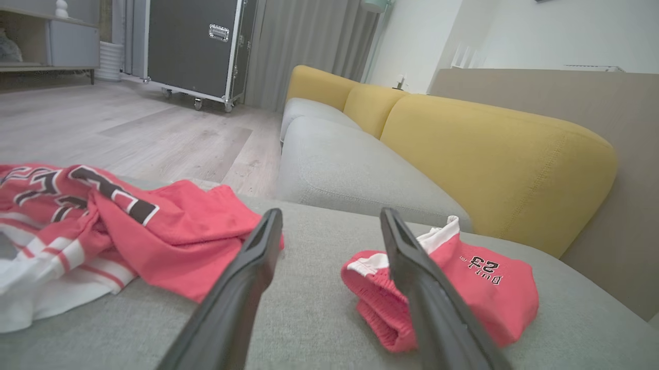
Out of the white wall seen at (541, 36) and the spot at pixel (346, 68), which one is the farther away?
The spot at pixel (346, 68).

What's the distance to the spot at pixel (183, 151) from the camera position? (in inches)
Approx. 55.5 inches.

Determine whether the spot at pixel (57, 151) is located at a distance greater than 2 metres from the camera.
No.

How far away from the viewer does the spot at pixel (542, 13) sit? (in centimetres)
Approx. 132.1 centimetres.

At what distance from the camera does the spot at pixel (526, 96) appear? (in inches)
Approx. 41.9 inches.

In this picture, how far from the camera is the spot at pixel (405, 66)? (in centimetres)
Approx. 222.4 centimetres.

